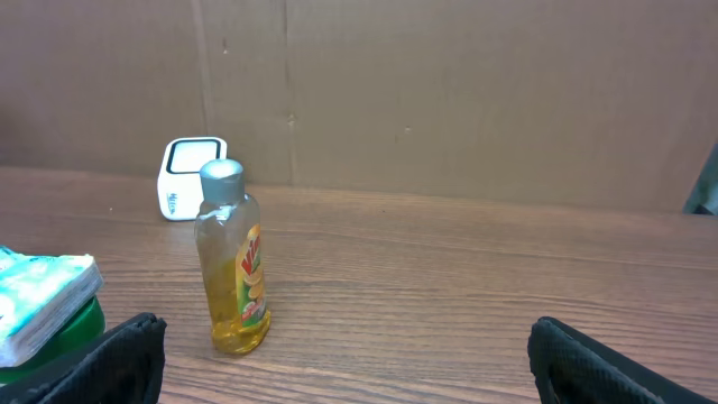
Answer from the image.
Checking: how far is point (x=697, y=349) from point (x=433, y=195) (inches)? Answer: 14.8
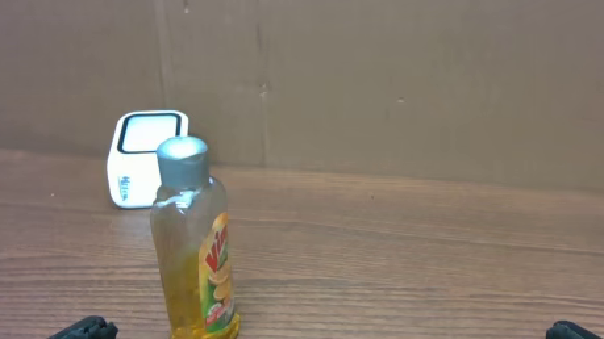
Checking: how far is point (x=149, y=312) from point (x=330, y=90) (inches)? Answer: 14.3
